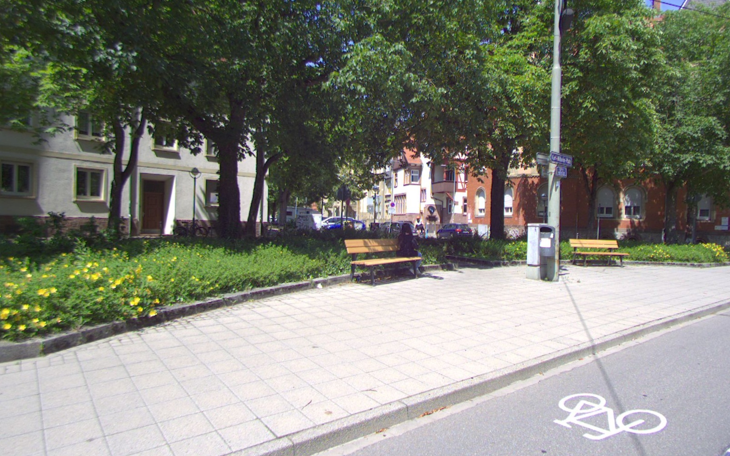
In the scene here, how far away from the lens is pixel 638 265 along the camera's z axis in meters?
14.8

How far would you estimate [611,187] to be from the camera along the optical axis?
3512 cm

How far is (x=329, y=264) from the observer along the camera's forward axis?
9.14m

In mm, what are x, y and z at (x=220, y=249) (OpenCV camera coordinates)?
(-2864, 412, 9085)

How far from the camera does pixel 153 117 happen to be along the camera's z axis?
10.9 m

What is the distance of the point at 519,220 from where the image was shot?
36.0 metres

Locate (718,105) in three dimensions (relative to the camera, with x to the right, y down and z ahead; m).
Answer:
(15.11, -5.06, 18.79)

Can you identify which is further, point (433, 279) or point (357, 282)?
point (433, 279)

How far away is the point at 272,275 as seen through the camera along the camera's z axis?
755 centimetres

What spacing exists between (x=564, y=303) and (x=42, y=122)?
67.0 feet

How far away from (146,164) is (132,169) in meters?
0.81

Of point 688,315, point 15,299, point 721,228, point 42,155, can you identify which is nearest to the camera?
point 15,299

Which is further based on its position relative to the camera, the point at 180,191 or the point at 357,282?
the point at 180,191

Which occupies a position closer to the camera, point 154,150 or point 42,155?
point 42,155

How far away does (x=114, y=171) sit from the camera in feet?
68.0

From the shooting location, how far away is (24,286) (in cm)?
441

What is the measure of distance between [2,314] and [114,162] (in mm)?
18627

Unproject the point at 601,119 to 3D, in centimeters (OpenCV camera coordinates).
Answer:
(847, -374, 1588)

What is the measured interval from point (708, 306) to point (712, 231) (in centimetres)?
3130

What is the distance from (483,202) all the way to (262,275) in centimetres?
3736

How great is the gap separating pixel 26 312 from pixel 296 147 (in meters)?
11.6

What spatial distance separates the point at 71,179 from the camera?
2300cm

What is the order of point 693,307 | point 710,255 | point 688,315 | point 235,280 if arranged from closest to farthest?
point 235,280
point 688,315
point 693,307
point 710,255
